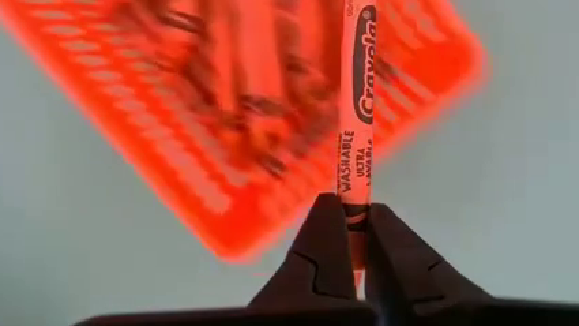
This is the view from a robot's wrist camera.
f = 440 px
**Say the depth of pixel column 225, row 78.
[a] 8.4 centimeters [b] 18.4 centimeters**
[b] 18.4 centimeters

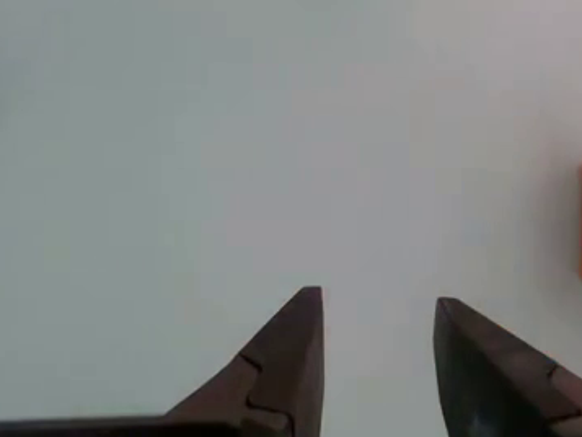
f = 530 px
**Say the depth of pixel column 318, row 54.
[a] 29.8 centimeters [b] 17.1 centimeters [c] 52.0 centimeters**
[a] 29.8 centimeters

